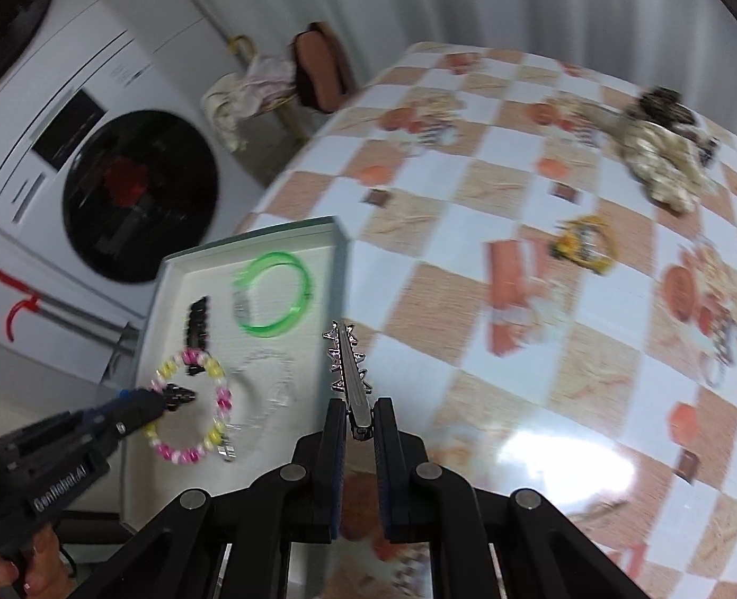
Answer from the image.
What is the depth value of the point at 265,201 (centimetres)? 35.1cm
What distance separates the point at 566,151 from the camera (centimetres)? 26.7cm
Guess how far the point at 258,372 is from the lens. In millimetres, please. 251mm
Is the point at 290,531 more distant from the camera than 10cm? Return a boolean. false
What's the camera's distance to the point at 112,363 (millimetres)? 784mm
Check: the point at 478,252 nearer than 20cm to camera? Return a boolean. false
